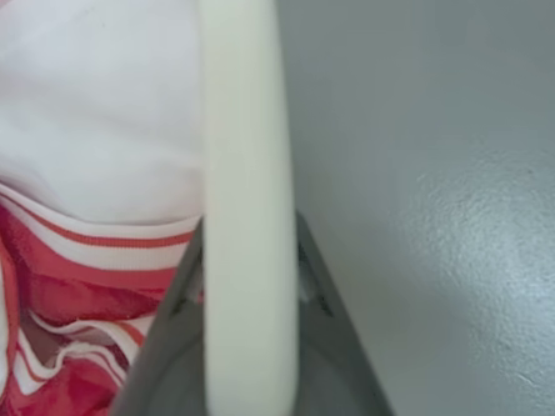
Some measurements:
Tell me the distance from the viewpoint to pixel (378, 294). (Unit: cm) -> ~21.3 cm
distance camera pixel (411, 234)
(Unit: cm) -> ~21.0 cm
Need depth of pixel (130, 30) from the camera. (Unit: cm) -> ~17.5 cm
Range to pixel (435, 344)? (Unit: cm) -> ~21.1 cm
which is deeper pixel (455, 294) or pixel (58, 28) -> pixel (455, 294)
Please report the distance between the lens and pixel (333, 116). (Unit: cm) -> ~21.3 cm
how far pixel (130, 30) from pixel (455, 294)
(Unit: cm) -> ~13.4 cm
